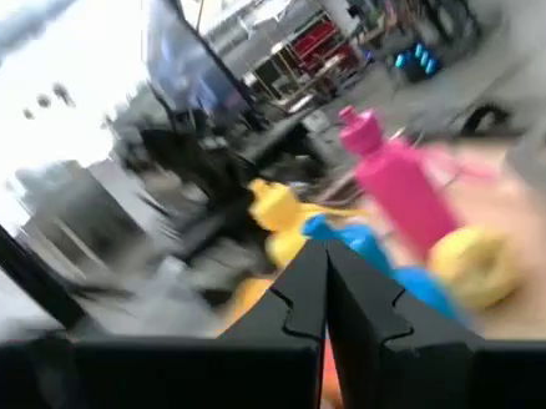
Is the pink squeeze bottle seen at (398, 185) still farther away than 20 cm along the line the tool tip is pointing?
Yes
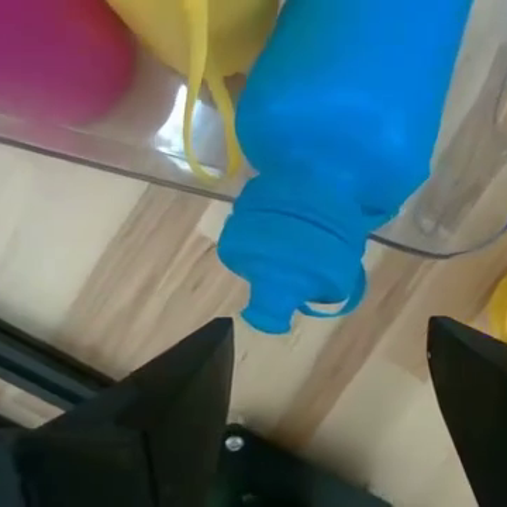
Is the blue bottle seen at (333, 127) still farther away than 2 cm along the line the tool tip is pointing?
Yes
